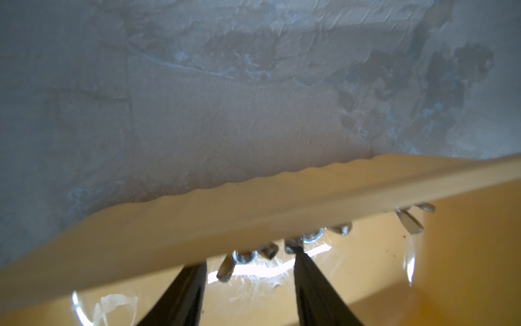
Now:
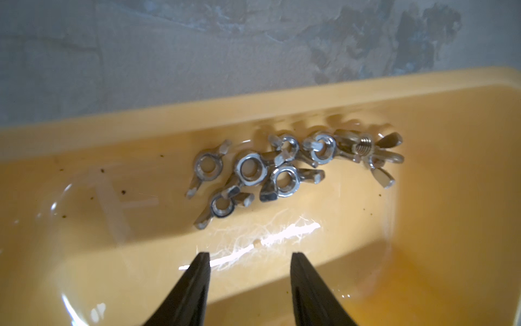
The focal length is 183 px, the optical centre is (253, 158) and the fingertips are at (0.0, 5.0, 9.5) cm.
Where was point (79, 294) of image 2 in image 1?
out of view
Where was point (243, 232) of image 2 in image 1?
[264, 277]
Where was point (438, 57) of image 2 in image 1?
[468, 96]
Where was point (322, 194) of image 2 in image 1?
[345, 238]
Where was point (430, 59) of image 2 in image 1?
[460, 98]
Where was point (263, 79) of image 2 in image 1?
[290, 124]
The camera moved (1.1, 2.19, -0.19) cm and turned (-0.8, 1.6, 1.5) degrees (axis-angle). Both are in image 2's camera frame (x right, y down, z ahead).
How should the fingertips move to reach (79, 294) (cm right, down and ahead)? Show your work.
Same point in image 1: out of view, so can't triangulate
Depth ≈ 9.5 cm
Right of the camera ≈ -9.1 cm
Down from the camera ≈ 6.7 cm
From the fingertips = (right, down, depth) - fingertips = (-9.1, 6.7, 9.5) - (0.0, 5.0, 9.5) = (-9.1, 1.7, 0.0) cm
Would the fingertips close on that exact spot? no
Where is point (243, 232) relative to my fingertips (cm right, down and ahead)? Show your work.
Same point in image 1: (264, 277)
Lens distortion: small
Without the rotation = (264, 277) rotated by (0.8, -1.6, -1.5) degrees = (262, 273)
Disparity in y = 273 - 232 = 41 px
Pixels from centre = 273 - 158 = 115 px
Depth = (focal length * move down - pixels from centre * move ahead) / disparity = (183 * 2.19 - 115 * (-0.19)) / 41 = (400.77 - (-21.85)) / 41 = 422.62 / 41 = 10.3 cm
Right of the camera ≈ -0.6 cm
Down from the camera ≈ 3.9 cm
From the fingertips = (right, down, depth) - fingertips = (-0.6, 3.9, 10.3) - (0.0, 5.0, 9.5) = (-0.6, -1.1, 0.8) cm
Would the fingertips close on that exact spot? maybe
